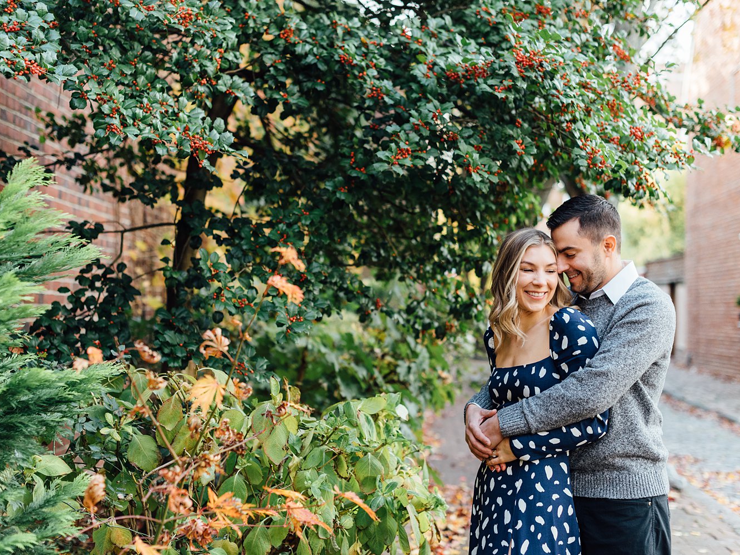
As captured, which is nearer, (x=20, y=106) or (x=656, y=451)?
(x=656, y=451)

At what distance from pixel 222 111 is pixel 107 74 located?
123 cm

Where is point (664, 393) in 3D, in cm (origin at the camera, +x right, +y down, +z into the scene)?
(585, 231, 1260)

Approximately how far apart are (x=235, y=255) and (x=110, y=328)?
71 cm

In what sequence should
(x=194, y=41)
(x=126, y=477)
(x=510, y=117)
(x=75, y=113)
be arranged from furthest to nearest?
(x=75, y=113), (x=510, y=117), (x=194, y=41), (x=126, y=477)

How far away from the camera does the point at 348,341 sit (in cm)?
480

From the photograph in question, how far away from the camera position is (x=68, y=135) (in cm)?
395

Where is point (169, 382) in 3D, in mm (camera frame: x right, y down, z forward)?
(-764, 401, 2371)

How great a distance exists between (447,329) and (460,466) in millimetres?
3251

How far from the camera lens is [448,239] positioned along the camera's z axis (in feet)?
12.9

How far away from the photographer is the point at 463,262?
3967 mm

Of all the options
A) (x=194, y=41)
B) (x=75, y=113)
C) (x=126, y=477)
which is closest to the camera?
(x=126, y=477)

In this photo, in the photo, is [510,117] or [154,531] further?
[510,117]

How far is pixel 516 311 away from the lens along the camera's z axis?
7.76 ft

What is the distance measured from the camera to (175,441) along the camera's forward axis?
84.7 inches

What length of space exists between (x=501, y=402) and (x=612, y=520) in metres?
0.54

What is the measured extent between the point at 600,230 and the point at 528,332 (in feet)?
1.60

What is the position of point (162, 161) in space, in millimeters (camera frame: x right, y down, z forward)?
(-1415, -795, 4248)

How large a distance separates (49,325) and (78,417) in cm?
95

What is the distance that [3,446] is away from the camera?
1550 millimetres

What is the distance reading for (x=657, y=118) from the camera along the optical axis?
140 inches

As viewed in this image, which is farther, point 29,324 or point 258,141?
point 258,141

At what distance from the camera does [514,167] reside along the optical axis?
3159 millimetres
